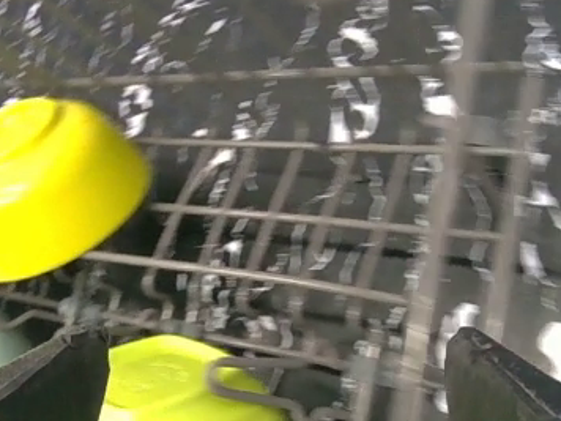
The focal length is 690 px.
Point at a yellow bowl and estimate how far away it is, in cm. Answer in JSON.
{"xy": [43, 175], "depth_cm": 32.3}
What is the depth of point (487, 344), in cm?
12.9
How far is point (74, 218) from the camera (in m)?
0.330
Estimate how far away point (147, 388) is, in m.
0.246
